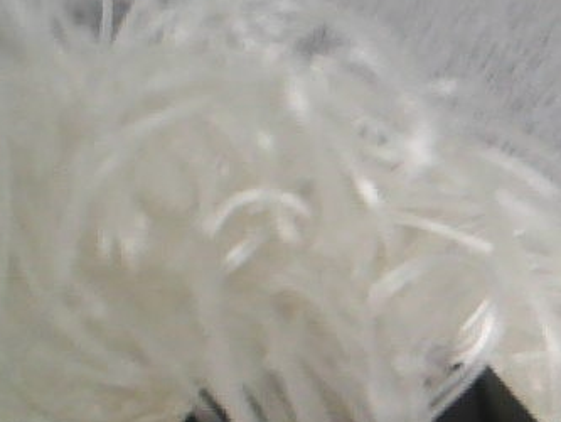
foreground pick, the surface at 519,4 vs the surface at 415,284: The surface at 415,284
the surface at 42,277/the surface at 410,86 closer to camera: The surface at 42,277
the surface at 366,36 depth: 26 cm
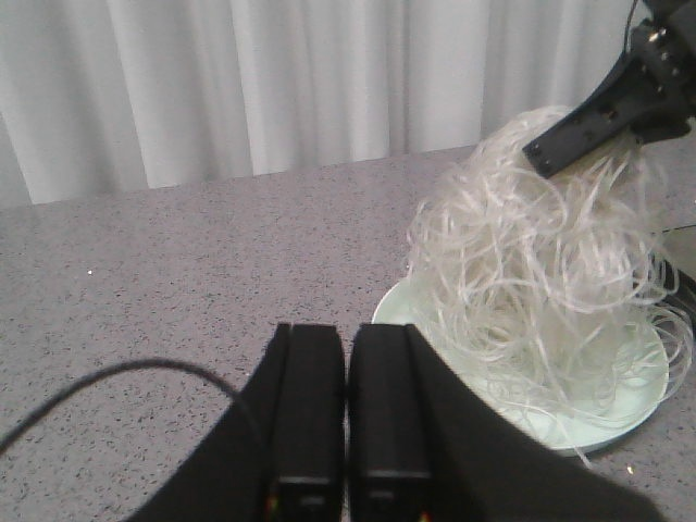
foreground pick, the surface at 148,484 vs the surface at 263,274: The surface at 148,484
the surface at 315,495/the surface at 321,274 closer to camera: The surface at 315,495
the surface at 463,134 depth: 71 cm
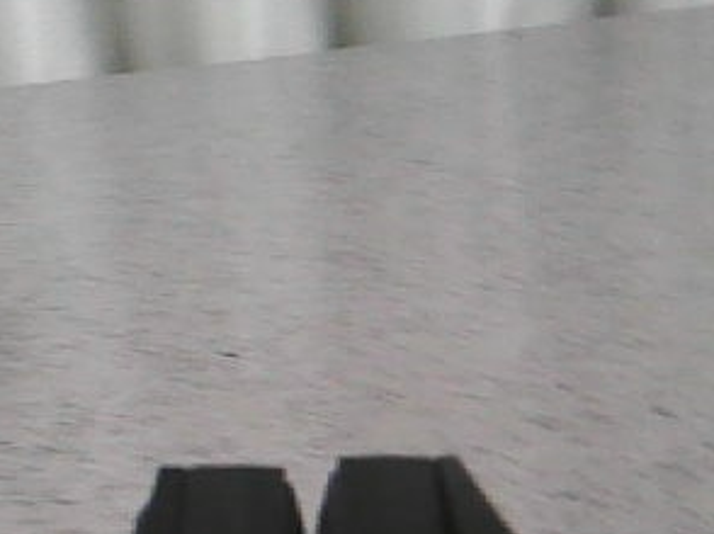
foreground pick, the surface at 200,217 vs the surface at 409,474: The surface at 409,474
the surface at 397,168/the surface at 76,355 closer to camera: The surface at 76,355
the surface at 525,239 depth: 42 cm
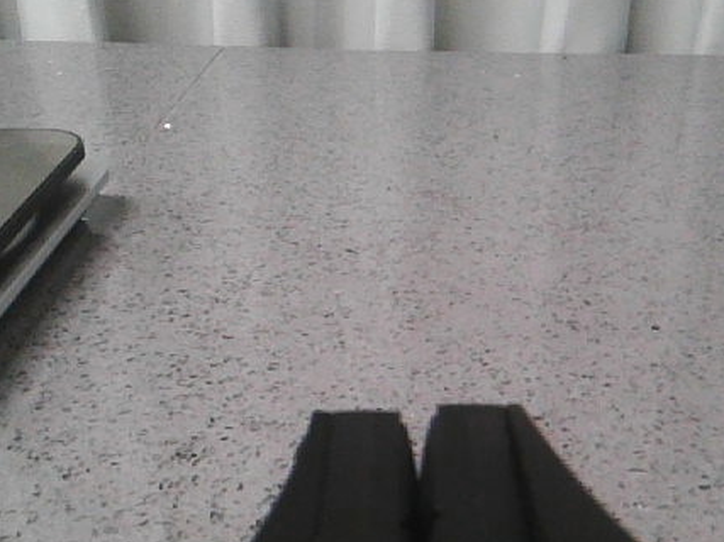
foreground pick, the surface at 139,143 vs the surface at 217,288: The surface at 217,288
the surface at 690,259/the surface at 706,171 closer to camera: The surface at 690,259
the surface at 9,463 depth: 24 cm
